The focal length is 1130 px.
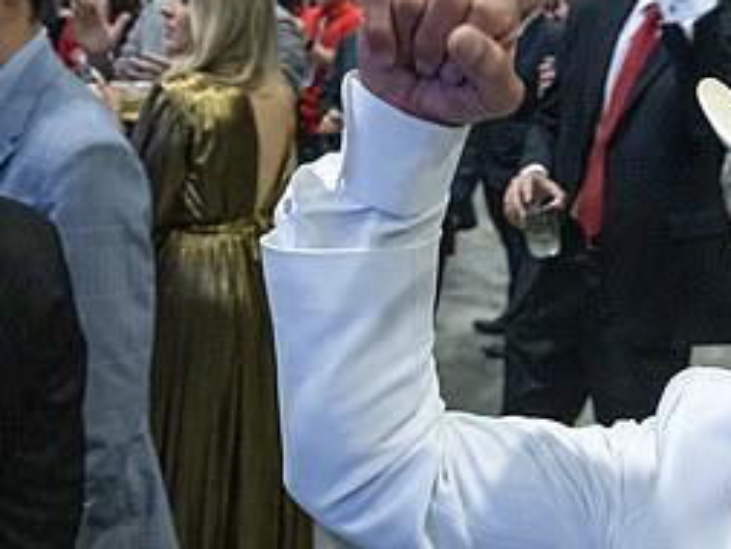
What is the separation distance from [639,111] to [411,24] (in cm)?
183

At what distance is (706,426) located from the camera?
1.08 metres

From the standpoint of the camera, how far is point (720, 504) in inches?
39.6

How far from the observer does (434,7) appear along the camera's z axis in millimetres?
887

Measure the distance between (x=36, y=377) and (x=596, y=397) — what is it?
1603 millimetres

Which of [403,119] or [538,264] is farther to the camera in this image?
[538,264]

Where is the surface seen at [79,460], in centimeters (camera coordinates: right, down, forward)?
(-37, 24, 156)

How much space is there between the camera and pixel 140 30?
5643 mm

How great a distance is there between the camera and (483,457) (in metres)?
1.09

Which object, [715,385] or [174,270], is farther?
[174,270]

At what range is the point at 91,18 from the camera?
202 inches

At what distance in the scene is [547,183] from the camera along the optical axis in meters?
2.64

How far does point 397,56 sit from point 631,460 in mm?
473

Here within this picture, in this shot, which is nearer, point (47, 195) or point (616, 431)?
point (616, 431)

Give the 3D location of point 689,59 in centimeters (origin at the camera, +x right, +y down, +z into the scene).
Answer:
(69, -46, 236)

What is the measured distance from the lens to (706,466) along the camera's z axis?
104 cm

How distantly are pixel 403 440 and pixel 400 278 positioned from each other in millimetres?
155

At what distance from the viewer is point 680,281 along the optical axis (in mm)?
2627

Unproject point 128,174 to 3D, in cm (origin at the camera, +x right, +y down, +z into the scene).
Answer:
(-37, -16, 184)

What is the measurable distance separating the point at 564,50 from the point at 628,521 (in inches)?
77.8

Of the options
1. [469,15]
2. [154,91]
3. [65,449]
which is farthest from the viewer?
[154,91]

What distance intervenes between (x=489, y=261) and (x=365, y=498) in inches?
241

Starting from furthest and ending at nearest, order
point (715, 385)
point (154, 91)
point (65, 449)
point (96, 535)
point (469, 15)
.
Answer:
point (154, 91) > point (96, 535) > point (65, 449) > point (715, 385) > point (469, 15)
